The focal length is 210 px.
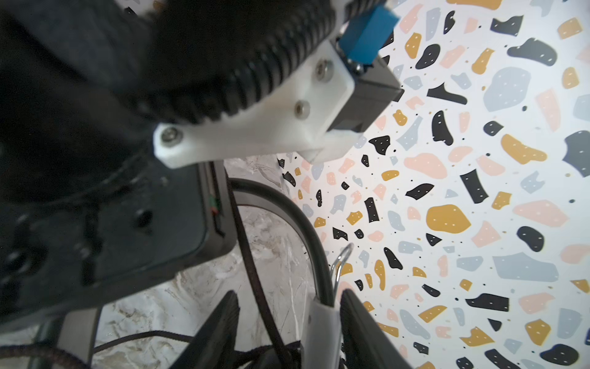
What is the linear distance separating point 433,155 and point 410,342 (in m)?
0.38

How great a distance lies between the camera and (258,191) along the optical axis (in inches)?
5.10

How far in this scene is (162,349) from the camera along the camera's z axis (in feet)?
0.94

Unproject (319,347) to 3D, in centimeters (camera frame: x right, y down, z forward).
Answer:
(1.3, 7.1, 9.5)

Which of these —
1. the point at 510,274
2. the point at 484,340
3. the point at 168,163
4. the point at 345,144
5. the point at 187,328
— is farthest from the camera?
the point at 484,340

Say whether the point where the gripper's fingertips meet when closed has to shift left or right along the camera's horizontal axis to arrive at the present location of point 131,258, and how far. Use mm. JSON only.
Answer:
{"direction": "left", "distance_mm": 42}

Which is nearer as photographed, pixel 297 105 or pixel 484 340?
pixel 297 105

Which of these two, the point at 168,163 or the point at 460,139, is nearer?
the point at 168,163

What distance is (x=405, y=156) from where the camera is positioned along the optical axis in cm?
42.3

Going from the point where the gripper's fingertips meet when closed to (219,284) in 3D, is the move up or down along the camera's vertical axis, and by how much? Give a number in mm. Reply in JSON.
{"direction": "down", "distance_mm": 120}

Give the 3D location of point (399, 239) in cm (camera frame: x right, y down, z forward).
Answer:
(23.6, 11.5, 44.7)

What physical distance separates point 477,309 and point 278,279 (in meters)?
0.38

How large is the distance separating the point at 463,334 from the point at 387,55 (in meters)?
0.53

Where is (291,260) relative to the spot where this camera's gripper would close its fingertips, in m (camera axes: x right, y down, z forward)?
(0.003, 0.130, 0.420)

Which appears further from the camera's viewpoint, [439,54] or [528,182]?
[439,54]

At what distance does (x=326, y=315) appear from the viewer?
3.92 inches

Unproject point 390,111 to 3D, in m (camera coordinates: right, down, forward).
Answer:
(0.208, -0.138, 0.429)

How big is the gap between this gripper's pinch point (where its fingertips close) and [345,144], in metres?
0.07

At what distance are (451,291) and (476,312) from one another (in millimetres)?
46

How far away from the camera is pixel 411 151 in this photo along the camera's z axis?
0.41 metres

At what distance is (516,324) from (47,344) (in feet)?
1.90

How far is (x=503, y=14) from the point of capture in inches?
12.55

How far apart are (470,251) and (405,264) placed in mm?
115

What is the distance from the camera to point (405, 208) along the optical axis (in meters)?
0.43

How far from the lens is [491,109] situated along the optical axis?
0.34 m

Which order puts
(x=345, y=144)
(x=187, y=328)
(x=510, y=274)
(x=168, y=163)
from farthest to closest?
(x=510, y=274) → (x=187, y=328) → (x=345, y=144) → (x=168, y=163)

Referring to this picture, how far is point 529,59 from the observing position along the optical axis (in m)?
0.31
